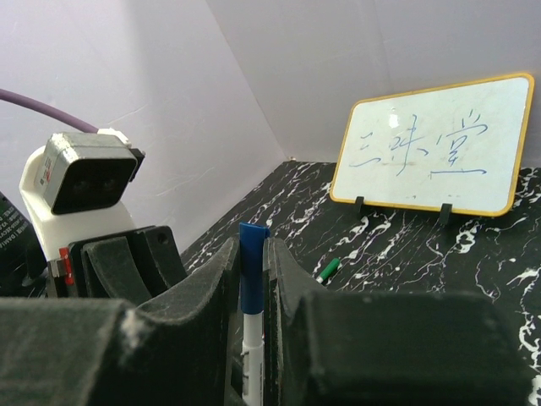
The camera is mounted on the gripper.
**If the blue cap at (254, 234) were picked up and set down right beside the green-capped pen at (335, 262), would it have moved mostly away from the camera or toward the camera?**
away from the camera

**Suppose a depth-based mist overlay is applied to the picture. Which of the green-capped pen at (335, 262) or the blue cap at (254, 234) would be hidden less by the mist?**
the blue cap

